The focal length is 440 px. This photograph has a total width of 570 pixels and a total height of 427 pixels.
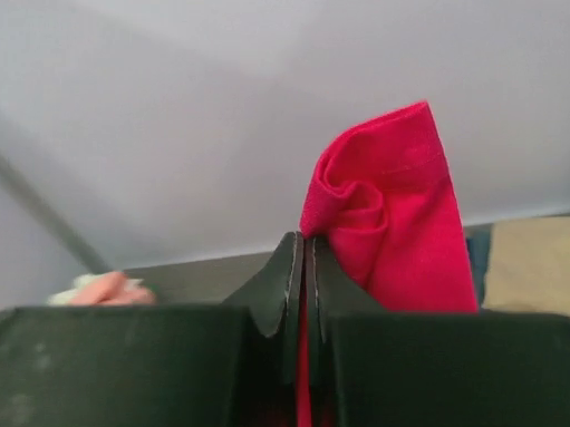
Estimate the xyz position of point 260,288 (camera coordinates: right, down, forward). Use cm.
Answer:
(-0.5, 1.6, 9.7)

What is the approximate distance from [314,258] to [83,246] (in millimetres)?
1125

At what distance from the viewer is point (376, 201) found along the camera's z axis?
0.14m

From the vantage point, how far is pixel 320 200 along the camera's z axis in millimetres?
131

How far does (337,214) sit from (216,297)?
34.21 inches

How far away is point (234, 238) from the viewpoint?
3.373 feet

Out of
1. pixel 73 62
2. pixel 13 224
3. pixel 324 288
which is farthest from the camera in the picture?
pixel 13 224

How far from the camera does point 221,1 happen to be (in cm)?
63.8

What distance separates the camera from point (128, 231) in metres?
1.09

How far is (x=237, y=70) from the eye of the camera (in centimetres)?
71.7

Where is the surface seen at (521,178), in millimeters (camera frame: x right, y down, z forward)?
(428, -62, 760)

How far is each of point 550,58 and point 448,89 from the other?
14.8 cm

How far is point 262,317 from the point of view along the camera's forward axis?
0.08 metres

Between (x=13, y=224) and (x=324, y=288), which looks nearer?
(x=324, y=288)

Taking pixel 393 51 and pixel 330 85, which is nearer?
pixel 393 51

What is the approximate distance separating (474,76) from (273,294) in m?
0.67

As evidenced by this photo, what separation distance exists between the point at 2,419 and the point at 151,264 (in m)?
1.19

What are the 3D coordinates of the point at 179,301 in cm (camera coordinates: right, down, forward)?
(-23.6, 19.6, 100.6)

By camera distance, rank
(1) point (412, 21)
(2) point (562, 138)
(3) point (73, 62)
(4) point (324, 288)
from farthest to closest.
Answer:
1. (3) point (73, 62)
2. (2) point (562, 138)
3. (1) point (412, 21)
4. (4) point (324, 288)

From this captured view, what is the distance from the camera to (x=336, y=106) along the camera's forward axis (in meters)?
0.73

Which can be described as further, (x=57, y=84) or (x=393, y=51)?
(x=57, y=84)

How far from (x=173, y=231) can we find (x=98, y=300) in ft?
0.83

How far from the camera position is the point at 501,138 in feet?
2.33
